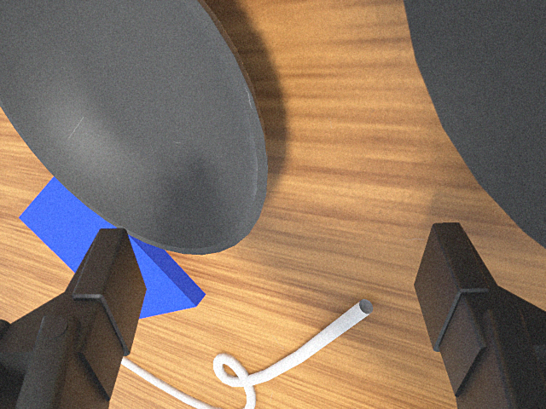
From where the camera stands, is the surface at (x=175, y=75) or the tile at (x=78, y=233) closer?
The closer one is the surface at (x=175, y=75).
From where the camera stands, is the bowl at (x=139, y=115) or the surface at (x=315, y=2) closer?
The closer one is the surface at (x=315, y=2).
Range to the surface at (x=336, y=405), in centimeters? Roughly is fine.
That's 23 centimeters.
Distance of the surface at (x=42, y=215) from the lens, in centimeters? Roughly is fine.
24 centimeters.
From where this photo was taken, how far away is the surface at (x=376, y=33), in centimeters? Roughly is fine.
It's 10 centimeters away.
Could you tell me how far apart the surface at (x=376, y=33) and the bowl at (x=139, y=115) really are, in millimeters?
Just about 90 millimeters.
